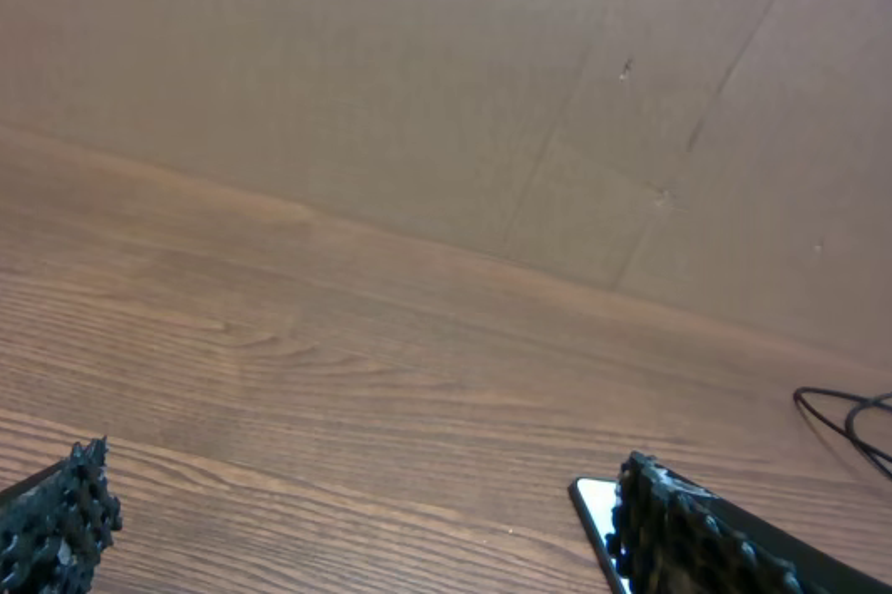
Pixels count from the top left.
(1) In gripper coordinates, how is the phone near (593, 492) offset from the fingertips, in centimetres? Roughly is fine. Format: JSON Count right and up and forward as positive.
Solution: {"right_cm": 14, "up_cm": -19, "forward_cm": 18}
